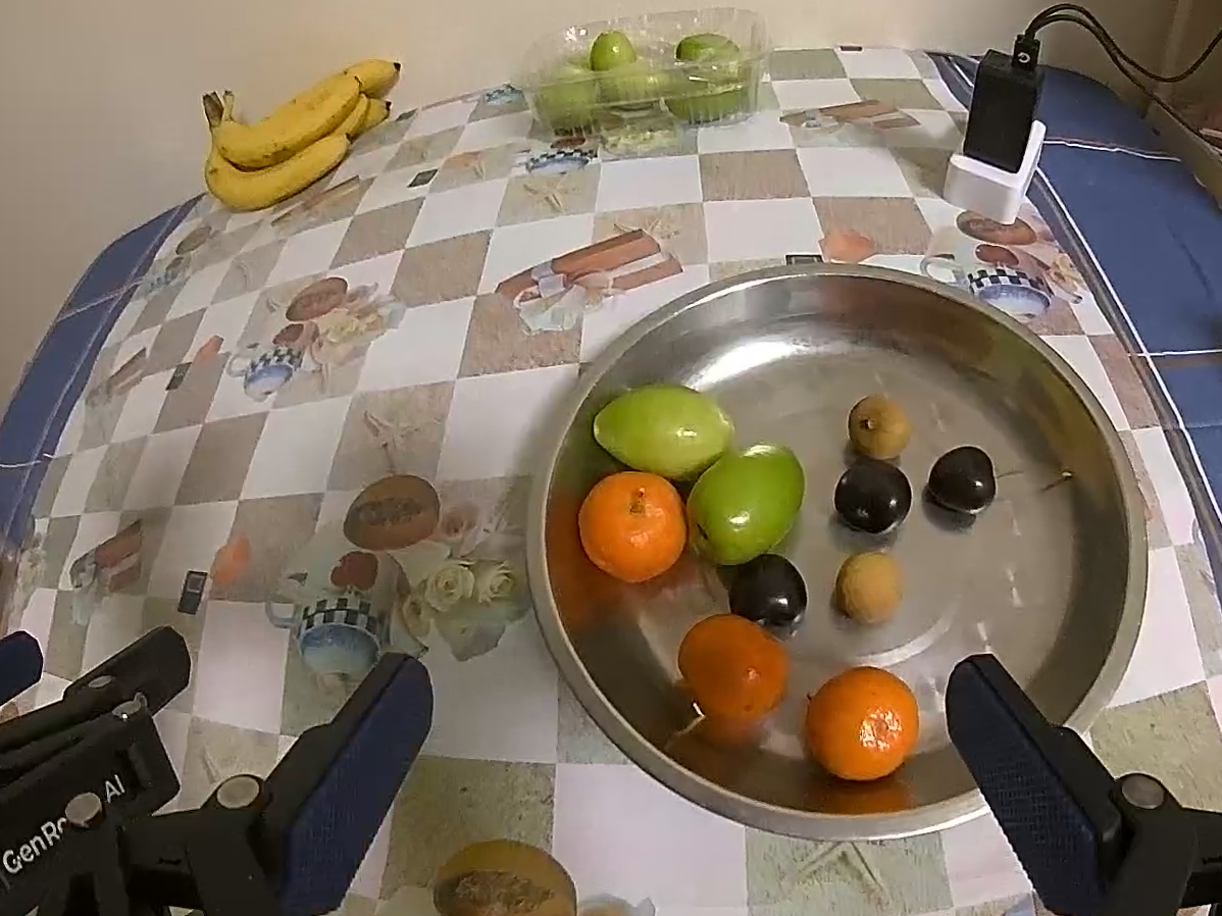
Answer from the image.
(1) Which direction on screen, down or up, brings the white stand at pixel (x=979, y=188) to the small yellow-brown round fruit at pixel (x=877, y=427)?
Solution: down
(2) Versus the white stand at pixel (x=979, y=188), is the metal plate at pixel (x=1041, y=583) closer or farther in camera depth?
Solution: closer
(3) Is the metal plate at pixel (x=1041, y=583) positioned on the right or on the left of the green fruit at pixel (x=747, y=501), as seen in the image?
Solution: right
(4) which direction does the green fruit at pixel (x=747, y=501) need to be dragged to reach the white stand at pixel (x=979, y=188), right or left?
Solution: right
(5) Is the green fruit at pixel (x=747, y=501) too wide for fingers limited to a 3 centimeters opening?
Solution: yes
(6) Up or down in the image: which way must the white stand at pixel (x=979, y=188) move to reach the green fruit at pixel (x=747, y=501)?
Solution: down
